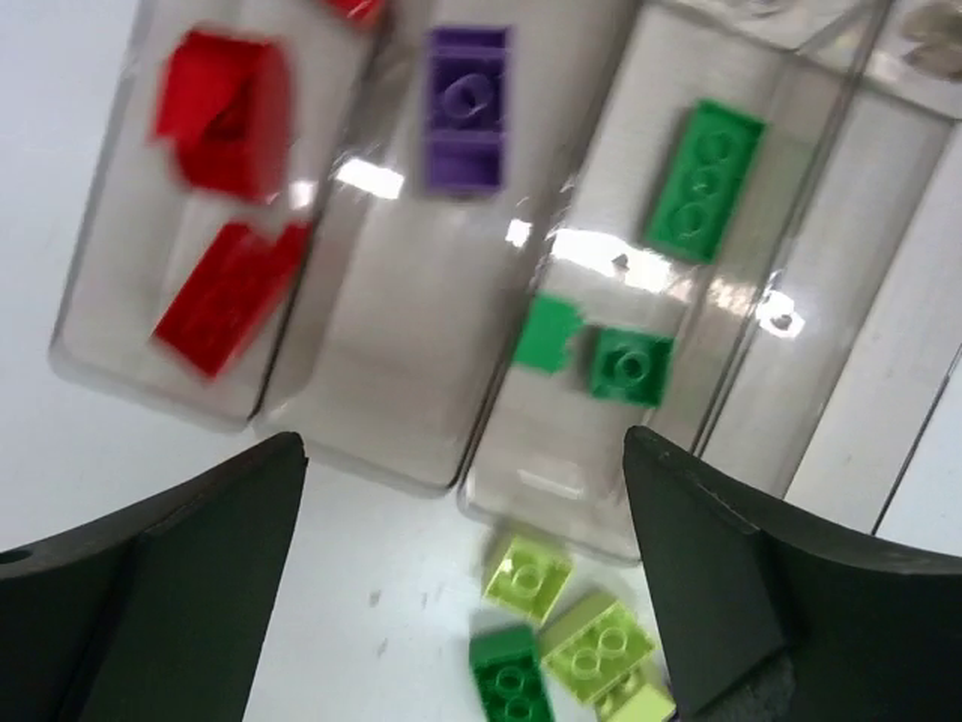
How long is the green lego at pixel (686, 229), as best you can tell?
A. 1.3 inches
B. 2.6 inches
B.

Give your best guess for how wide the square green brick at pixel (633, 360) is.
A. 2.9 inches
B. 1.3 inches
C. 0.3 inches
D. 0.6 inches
B.

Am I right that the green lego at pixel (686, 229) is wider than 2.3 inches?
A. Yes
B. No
B.

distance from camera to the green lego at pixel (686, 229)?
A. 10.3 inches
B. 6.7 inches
A.

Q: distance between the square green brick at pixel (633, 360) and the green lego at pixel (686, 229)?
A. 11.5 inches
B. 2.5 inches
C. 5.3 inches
B.

